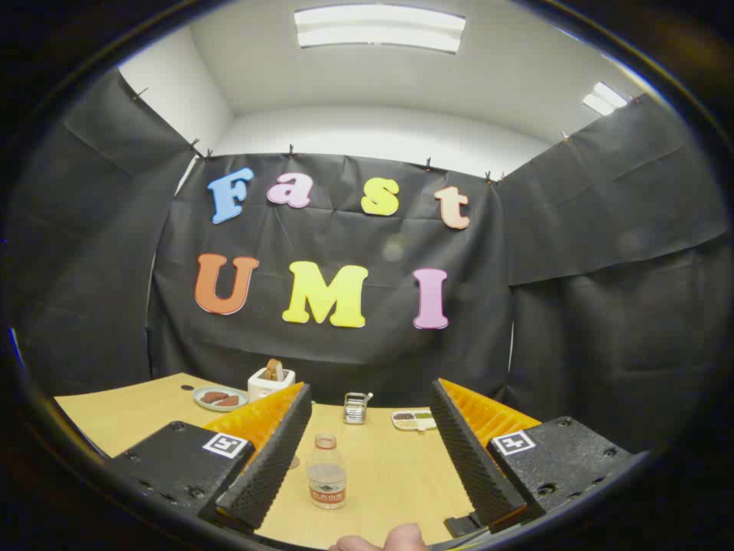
What distance is the small metal rack at (x=355, y=408) from the camera at? I need it in centimeters. No need to be exact.

about 69 cm

From the camera, how far is the plate at (x=220, y=398)? I need it in centimeters. No need to be exact.

about 67 cm

Checking: how far is the tray at (x=414, y=419) from my camera right now? I need it in centimeters. No need to be exact.

about 69 cm

Could you tell me how far apart the tray at (x=414, y=419) and pixel (x=349, y=174) really are? I need it in centimeters. No need to be exact.

about 134 cm

